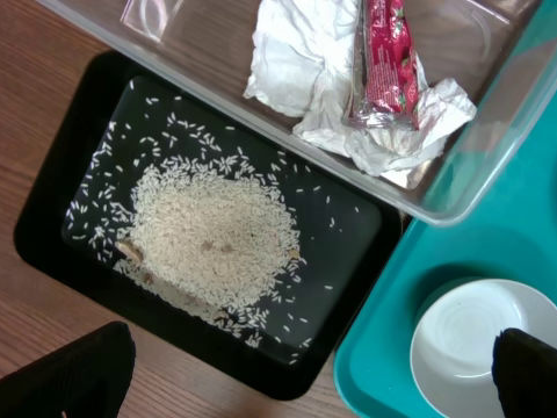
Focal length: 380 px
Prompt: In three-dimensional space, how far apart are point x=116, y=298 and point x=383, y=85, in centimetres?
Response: approximately 28 centimetres

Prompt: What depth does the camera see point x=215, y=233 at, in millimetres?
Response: approximately 334 millimetres

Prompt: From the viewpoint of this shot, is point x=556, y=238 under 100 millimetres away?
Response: no

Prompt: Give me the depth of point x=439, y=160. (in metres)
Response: approximately 0.29 metres

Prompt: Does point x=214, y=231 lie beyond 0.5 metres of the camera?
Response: no

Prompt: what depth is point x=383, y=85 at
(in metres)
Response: approximately 0.25 metres

